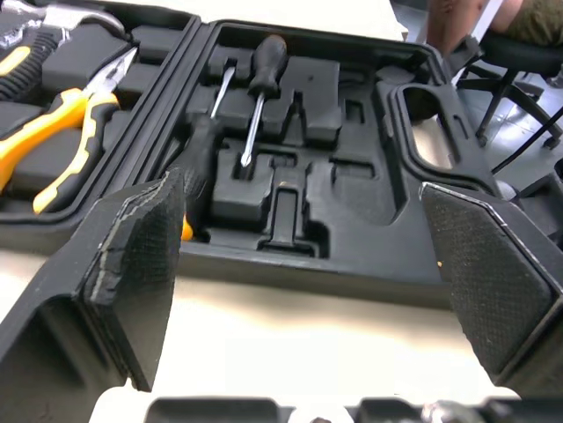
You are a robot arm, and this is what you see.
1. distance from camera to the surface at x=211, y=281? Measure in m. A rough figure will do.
0.16 meters or so.
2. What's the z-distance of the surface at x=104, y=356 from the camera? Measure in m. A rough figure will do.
Somewhere near 0.06 meters.
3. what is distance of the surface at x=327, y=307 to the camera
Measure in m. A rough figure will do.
That's 0.17 meters.
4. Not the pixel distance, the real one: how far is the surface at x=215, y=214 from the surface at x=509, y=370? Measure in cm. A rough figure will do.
Looks like 13 centimeters.
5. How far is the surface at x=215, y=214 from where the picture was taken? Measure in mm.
Close to 172 millimeters.
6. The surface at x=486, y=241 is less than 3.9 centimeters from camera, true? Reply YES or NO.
NO
